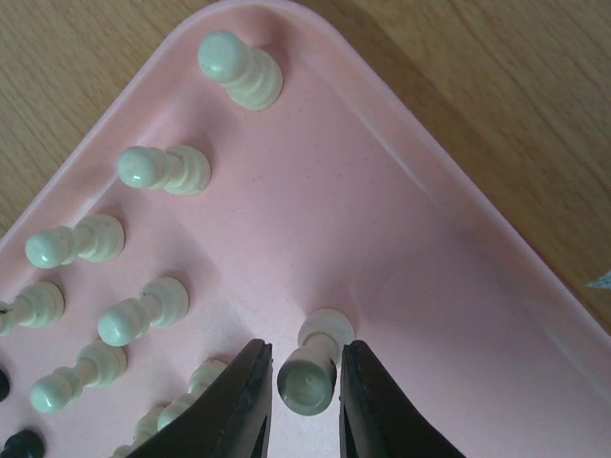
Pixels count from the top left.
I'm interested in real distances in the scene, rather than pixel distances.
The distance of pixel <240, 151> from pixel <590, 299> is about 4.1 in.
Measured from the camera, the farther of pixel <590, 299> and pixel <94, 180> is pixel <94, 180>.
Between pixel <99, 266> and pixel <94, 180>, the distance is 1.2 in.
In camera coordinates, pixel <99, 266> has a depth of 5.2 in.
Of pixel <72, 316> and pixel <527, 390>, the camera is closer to pixel <527, 390>.
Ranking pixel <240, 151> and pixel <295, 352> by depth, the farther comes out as pixel <240, 151>.
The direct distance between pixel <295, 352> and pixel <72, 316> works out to 3.9 in.
